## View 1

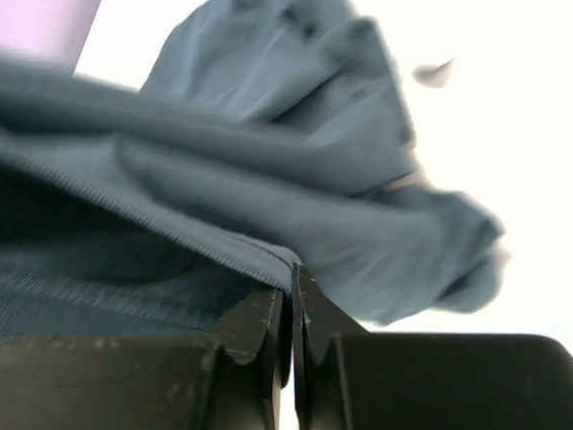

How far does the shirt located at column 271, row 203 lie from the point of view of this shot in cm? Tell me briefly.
That's 17.8 centimetres.
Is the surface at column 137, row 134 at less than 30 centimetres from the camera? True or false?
true
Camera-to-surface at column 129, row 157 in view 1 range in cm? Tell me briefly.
The depth is 15.5 centimetres.
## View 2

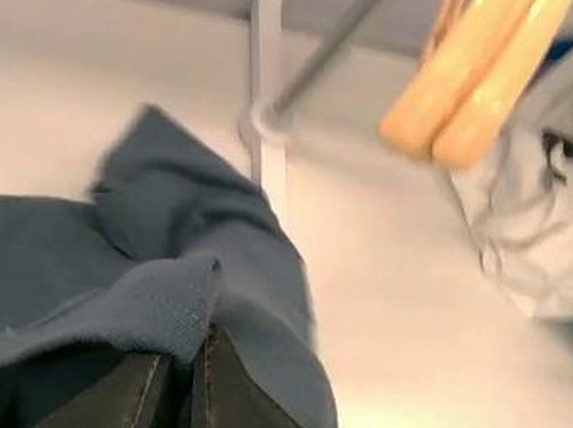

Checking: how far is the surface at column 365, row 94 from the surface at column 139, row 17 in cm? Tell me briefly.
About 27.2 centimetres, straight-line.
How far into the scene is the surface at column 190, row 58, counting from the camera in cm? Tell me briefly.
Depth: 71.8 centimetres.
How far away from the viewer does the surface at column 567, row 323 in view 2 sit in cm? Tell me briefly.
It's about 77.7 centimetres away.
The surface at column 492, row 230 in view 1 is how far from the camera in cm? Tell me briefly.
I'd say 21.9 centimetres.
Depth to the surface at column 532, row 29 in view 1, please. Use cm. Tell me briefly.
The depth is 25.1 centimetres.
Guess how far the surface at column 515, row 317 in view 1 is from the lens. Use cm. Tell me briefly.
I'd estimate 22.4 centimetres.
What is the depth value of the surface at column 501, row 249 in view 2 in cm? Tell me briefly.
74.8 centimetres, roughly.
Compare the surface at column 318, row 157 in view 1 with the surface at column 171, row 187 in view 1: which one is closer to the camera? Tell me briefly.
the surface at column 171, row 187 in view 1
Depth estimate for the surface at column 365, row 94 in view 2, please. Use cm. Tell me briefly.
80.0 centimetres.
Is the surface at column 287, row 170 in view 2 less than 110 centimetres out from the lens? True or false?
true
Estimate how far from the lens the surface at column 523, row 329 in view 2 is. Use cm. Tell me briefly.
74.9 centimetres, roughly.
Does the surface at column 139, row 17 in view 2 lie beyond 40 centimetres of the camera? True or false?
true
